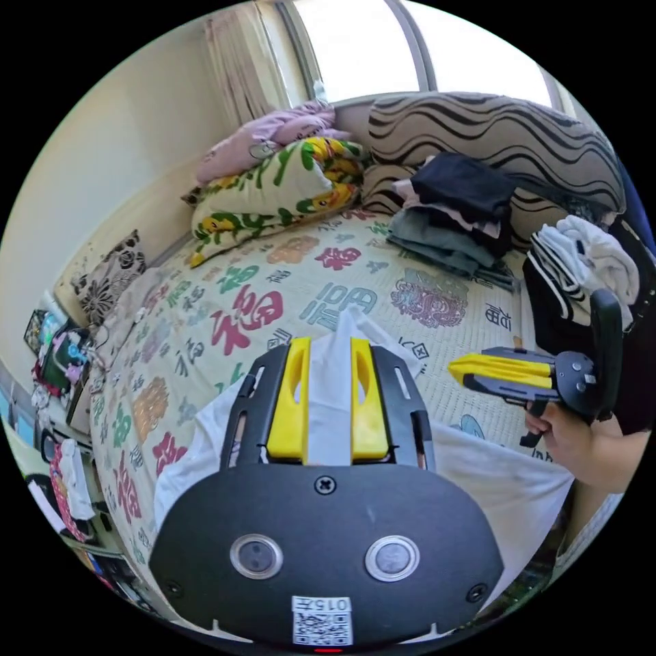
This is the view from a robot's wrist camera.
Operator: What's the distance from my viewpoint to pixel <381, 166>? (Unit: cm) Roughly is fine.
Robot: Its depth is about 65 cm.
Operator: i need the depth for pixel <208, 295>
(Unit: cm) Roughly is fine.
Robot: Looks like 63 cm.
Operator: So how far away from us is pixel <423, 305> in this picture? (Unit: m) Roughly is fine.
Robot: Roughly 0.42 m from the viewpoint.
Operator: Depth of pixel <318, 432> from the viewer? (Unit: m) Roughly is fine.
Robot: Around 0.31 m.
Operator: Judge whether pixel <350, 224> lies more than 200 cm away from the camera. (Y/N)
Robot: N
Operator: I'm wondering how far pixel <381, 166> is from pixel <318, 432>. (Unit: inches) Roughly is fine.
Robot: Roughly 40 in in a straight line.
